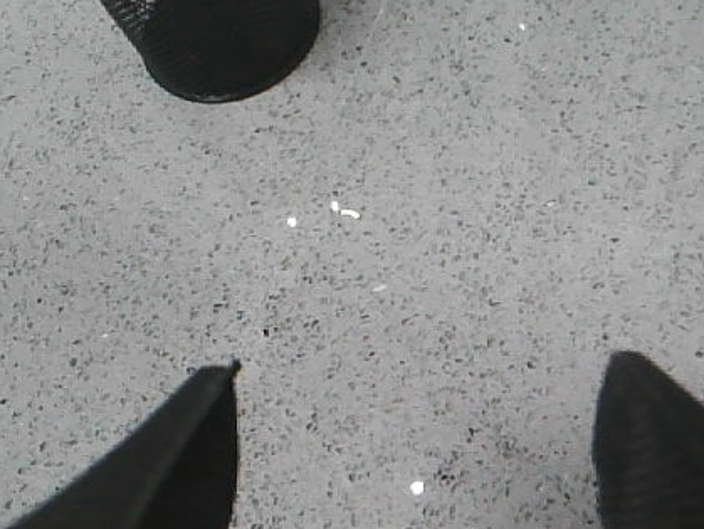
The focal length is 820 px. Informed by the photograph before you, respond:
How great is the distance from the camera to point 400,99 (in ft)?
1.099

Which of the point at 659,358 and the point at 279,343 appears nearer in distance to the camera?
the point at 659,358

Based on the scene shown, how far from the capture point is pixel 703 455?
0.083m

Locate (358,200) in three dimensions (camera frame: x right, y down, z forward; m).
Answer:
(0.003, -0.025, 0.320)

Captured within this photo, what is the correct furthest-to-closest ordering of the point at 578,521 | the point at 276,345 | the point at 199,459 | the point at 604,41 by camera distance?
the point at 604,41, the point at 276,345, the point at 578,521, the point at 199,459

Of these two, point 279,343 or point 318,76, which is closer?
point 279,343

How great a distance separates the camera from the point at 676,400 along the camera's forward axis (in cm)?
9.6

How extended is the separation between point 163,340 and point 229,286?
30mm

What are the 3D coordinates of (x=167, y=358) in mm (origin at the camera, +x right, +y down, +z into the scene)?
(-67, 34, 311)

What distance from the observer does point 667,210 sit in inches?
11.42

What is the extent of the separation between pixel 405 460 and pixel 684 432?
7.71 inches

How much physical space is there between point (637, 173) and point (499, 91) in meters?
0.066

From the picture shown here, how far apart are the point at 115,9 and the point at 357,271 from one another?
0.135 meters

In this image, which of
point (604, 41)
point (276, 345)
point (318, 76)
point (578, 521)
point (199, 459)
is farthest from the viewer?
point (318, 76)

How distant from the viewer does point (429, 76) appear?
33.7 cm

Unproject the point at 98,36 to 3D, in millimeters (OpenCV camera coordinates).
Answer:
(-116, -105, 385)

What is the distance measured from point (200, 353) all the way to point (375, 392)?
6.7cm

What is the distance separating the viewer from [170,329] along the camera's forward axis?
0.316 m

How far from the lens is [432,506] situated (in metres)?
0.270

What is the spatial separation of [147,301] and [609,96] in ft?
0.641

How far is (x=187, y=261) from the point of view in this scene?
0.326 meters

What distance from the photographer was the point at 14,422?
314 mm

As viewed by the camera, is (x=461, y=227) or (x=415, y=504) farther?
(x=461, y=227)
